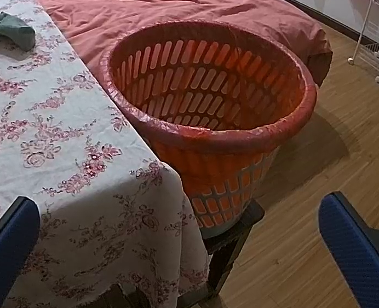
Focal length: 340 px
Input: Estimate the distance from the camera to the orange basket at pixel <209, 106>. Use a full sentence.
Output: The orange basket at pixel <209, 106> appears at a camera distance of 22.4 inches.
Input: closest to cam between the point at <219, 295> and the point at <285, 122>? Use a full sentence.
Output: Of the two, the point at <219, 295> and the point at <285, 122>, the one nearest the camera is the point at <285, 122>.
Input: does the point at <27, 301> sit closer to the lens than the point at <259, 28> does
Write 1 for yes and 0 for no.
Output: 1
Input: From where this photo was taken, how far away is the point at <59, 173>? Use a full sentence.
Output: The distance from the camera to the point at <59, 173> comes out to 9.8 inches.
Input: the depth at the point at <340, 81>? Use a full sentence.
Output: The z-distance from the camera to the point at <340, 81> is 68.5 inches.
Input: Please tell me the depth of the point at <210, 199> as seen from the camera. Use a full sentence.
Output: Along the camera's viewing axis, the point at <210, 199> is 15.9 inches out.
